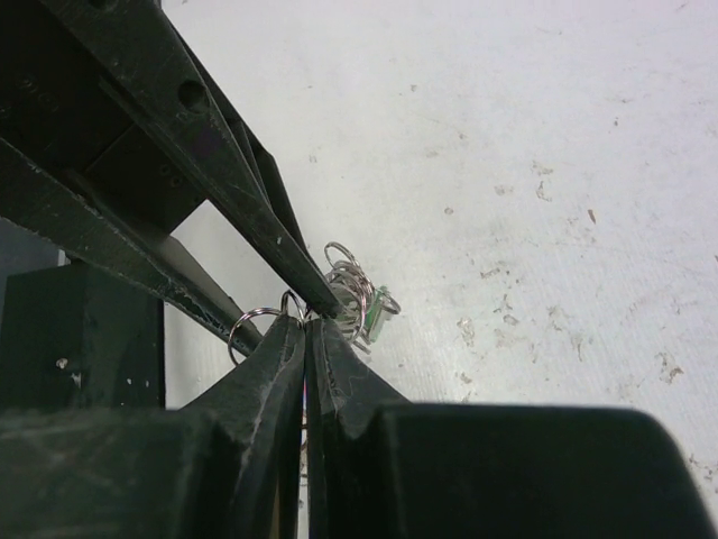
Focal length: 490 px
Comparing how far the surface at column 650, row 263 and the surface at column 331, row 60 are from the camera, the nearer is the surface at column 650, row 263.
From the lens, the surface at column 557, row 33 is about 19.1 inches away.
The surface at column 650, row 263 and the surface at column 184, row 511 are 16.3 inches apart.
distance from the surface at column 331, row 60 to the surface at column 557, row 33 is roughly 8.6 inches
